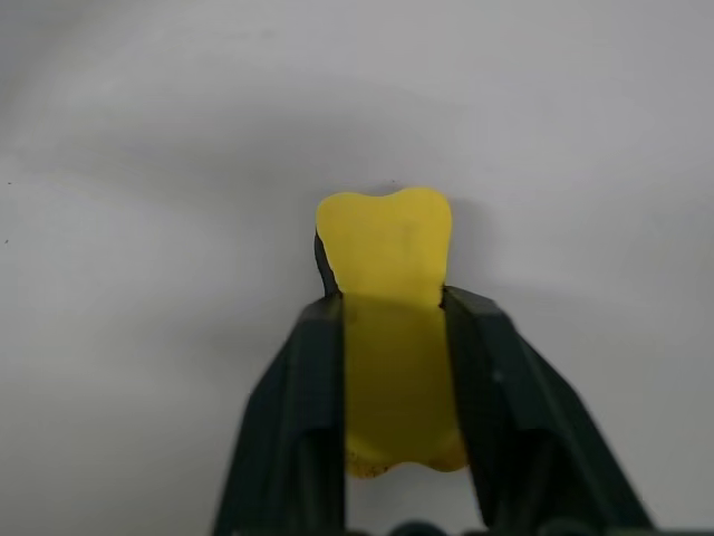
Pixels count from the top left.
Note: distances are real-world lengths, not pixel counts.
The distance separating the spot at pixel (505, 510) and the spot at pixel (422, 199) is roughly 6.8 cm.
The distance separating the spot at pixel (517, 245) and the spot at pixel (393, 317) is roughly 4.6 cm.
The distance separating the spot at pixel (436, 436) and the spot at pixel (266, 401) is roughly 3.9 cm.
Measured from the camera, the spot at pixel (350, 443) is 8.7 cm away.
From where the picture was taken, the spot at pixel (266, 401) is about 6.9 cm away.
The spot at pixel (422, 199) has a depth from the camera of 10.8 cm.
